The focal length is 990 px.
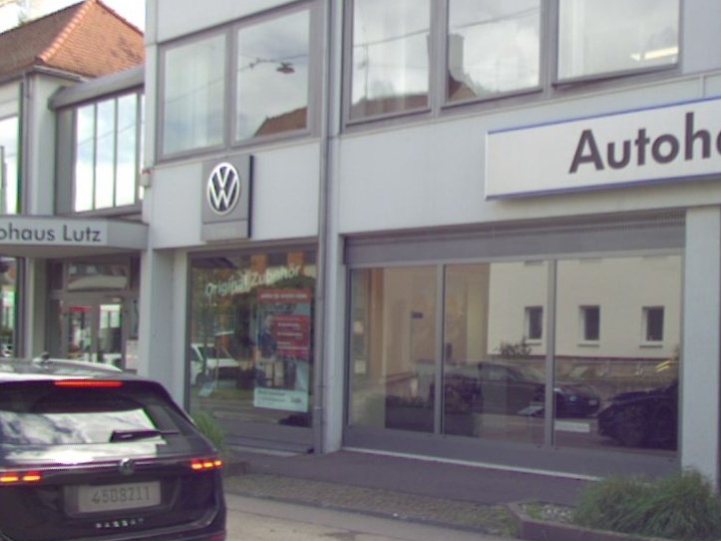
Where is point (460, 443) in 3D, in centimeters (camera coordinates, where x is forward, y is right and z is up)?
(1175, 120, -201)

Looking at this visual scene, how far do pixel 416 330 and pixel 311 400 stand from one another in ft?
18.5

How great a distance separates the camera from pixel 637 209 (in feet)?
34.4

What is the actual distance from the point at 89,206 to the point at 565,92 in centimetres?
819

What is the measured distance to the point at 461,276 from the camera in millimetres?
18181

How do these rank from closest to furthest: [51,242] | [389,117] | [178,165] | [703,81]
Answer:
[703,81]
[389,117]
[178,165]
[51,242]

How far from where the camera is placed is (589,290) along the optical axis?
18094mm

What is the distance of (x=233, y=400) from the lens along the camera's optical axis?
16.7 feet

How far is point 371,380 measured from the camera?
13.8 m

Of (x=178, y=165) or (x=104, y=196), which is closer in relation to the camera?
(x=178, y=165)

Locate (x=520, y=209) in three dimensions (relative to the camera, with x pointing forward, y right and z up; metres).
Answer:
(11.56, 1.88, 0.69)

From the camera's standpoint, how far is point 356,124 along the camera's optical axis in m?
13.2

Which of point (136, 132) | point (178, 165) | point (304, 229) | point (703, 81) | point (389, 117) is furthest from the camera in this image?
point (136, 132)

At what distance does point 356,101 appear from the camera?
521 inches

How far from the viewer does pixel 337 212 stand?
13.4 m

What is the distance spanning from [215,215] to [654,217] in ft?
23.1

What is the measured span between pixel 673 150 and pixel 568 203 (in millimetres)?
1537

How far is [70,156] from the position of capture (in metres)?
19.5

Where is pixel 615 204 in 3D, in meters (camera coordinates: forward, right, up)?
(10.69, 2.77, 0.69)

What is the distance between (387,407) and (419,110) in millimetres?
3684

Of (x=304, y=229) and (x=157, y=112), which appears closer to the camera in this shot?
(x=304, y=229)

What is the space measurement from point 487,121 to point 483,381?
602cm
